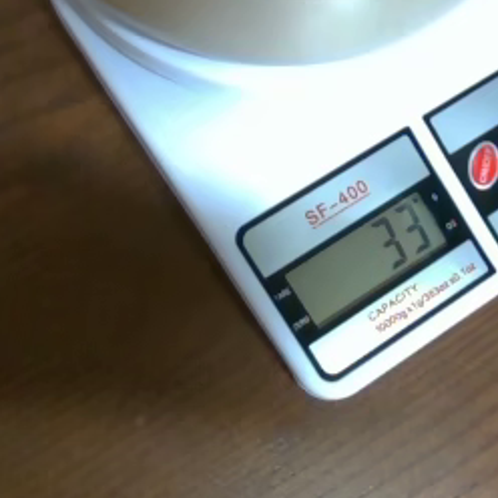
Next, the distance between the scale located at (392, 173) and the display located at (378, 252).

approx. 1.0 in

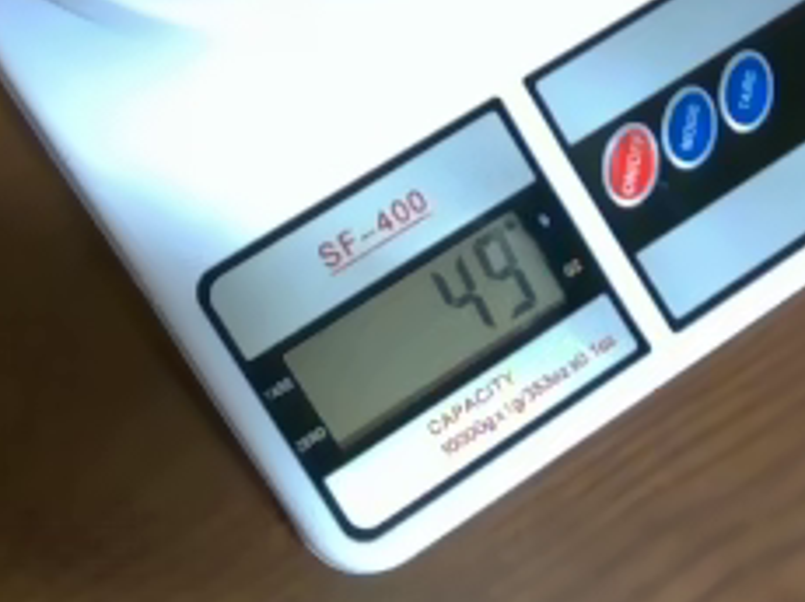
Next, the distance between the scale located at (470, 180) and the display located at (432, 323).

approx. 1.1 in

